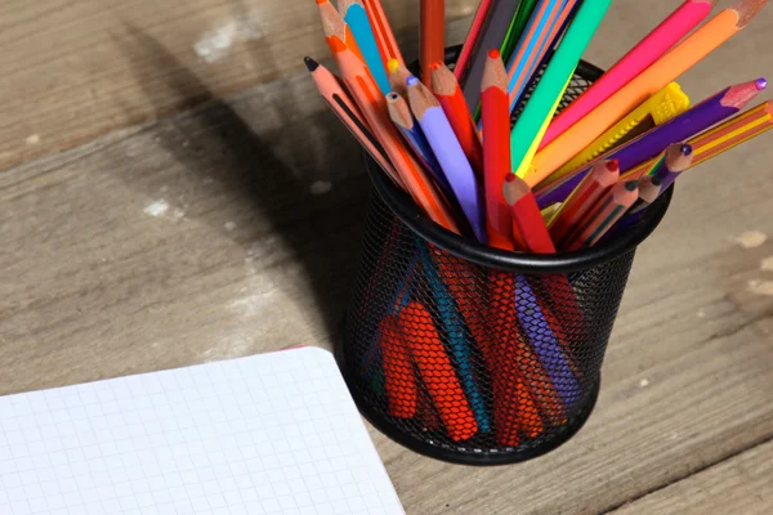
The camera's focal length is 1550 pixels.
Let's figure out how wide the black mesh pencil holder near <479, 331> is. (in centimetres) Around 9 centimetres, I'd say.
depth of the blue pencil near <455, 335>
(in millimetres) Somewhere near 475 millimetres.
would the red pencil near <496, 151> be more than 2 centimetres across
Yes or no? no
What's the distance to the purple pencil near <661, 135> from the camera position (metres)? Roughly 0.45 metres from the viewpoint.
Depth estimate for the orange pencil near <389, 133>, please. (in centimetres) 44 centimetres.
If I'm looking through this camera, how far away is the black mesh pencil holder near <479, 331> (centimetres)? Looks like 47 centimetres.
